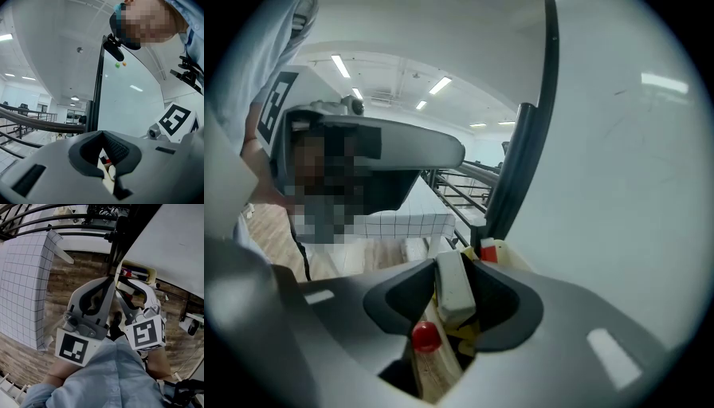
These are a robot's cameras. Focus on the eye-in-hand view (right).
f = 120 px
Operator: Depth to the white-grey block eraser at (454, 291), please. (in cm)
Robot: 8.5 cm
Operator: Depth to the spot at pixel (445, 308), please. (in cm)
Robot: 7.4 cm
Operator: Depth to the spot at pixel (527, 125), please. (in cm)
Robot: 11.1 cm
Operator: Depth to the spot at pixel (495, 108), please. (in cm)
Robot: 366.0 cm
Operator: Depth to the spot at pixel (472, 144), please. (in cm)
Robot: 554.6 cm
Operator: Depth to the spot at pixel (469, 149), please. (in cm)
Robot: 563.8 cm
